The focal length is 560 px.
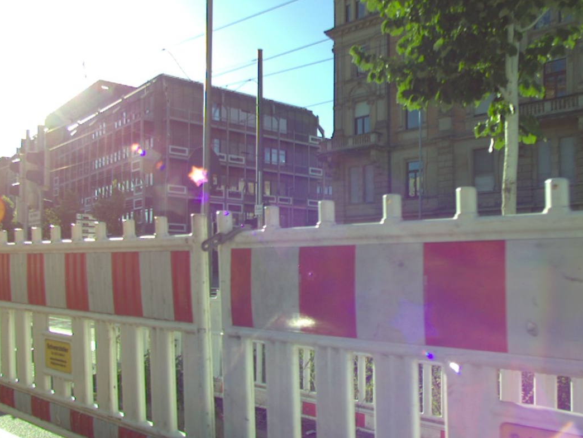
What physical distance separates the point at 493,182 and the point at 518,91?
89.6 ft

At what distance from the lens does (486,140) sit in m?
30.2

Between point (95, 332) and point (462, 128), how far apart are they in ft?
82.1

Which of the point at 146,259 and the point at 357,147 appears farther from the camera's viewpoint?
the point at 146,259

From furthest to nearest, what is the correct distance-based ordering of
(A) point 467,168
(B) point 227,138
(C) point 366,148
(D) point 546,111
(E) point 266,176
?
(E) point 266,176, (B) point 227,138, (C) point 366,148, (A) point 467,168, (D) point 546,111

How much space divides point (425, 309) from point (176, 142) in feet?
164

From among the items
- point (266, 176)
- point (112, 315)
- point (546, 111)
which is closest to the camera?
point (546, 111)

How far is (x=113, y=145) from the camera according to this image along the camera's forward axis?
65.0m

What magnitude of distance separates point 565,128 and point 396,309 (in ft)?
57.5

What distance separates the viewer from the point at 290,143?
230ft

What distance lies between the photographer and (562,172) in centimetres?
2778

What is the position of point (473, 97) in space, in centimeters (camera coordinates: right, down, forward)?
(137, -88, 428)

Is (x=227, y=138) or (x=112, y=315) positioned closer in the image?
(x=112, y=315)

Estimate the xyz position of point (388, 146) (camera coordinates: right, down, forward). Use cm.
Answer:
(581, -419, 3376)

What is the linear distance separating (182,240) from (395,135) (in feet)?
108

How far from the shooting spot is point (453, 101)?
4.40 metres

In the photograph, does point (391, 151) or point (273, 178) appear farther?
point (273, 178)

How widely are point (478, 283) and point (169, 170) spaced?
39.4m

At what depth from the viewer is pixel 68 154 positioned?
76.5 metres

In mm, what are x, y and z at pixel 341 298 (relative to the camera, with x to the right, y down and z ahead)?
(1755, 2742, 19525)

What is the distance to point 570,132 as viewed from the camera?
2747 cm

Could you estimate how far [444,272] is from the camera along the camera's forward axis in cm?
3020

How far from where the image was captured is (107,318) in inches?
571
